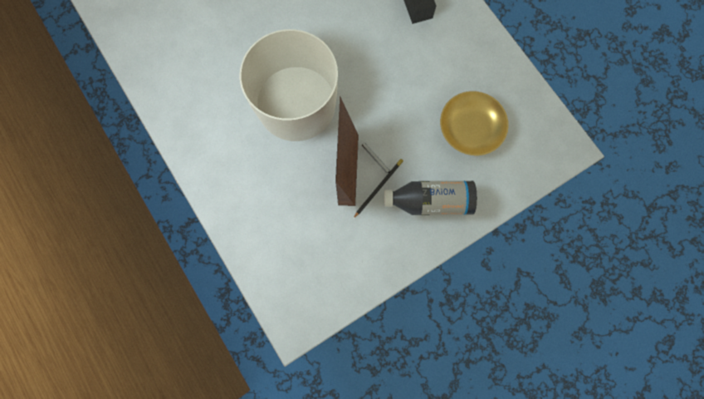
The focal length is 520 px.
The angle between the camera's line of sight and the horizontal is 77°.
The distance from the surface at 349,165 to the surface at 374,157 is 4 in.
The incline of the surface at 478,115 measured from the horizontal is 2°.
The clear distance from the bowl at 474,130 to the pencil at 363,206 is 3 in.
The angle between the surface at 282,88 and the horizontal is 0°.
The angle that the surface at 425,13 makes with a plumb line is 0°.
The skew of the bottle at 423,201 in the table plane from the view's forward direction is 88°.
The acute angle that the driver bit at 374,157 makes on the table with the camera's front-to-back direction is 42°.
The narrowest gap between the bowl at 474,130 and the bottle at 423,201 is 2 in.
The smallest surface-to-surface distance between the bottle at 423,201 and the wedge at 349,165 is 2 in.
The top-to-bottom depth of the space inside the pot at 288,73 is 5 in.
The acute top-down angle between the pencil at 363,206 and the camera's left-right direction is 51°.
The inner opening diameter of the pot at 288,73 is 6 in.
